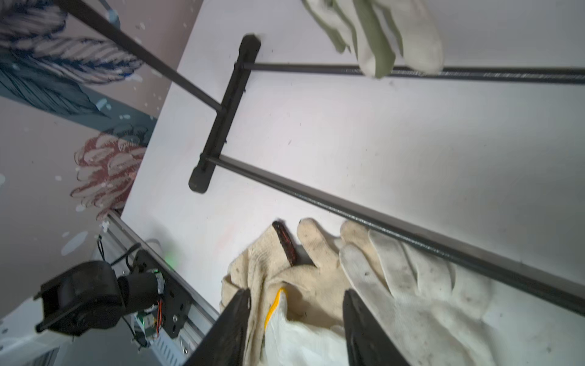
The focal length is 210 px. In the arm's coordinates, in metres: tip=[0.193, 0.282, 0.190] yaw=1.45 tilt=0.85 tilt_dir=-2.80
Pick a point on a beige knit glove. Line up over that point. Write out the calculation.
Beige knit glove: pixel (263, 261)
Spot straight below the gripper: (357, 266)
Offset right in the picture ≈ -0.133 m
Offset up in the picture ≈ 0.000 m
Picture right, in the arm's axes = (cos(yaw), sin(yaw)) = (cos(1.45), sin(1.45)) = (0.121, 0.993)
Picture up, in the arm's axes = (-sin(yaw), cos(yaw)) = (-0.993, 0.121)
Move = offset right * picture right + offset up * picture up = -0.133 * (0.121, 0.993) + 0.000 * (-0.993, 0.121) = (-0.016, -0.132) m
Target = tip + move = (0.193, 0.282) + (-0.016, -0.132) = (0.177, 0.150) m
Distance to move = sqrt((-0.016)^2 + (-0.132)^2) = 0.133 m
Lined up before moving (within 0.02 m)? 0.133 >= 0.02, so no
